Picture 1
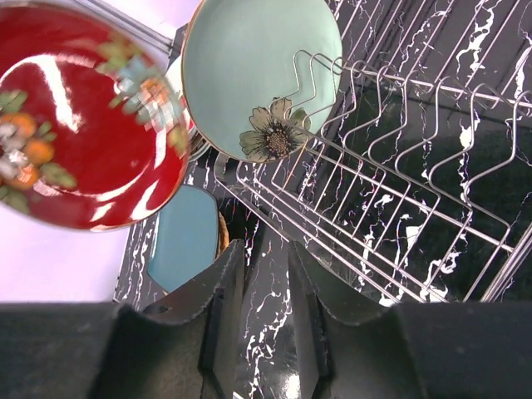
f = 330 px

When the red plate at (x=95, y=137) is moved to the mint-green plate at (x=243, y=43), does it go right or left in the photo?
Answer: Right.
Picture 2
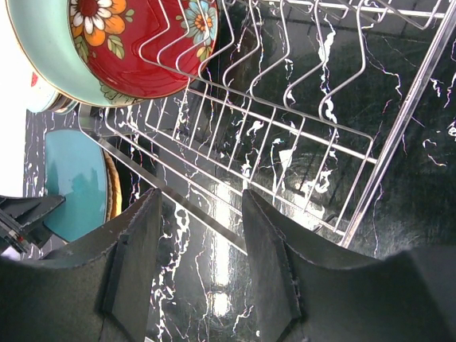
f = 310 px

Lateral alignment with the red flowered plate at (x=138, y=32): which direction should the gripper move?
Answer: Left.
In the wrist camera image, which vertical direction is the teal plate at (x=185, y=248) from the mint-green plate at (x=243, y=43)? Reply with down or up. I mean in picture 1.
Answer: Down.
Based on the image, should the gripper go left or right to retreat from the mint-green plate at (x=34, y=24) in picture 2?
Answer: Right.
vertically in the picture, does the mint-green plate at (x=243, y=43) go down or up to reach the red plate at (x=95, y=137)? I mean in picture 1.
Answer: Down.
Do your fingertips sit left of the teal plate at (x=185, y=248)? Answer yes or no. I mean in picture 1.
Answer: No.
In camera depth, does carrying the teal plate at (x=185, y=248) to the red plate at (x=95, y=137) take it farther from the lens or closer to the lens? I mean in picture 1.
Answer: Closer.
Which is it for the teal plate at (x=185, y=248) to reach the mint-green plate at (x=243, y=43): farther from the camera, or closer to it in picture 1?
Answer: Closer.
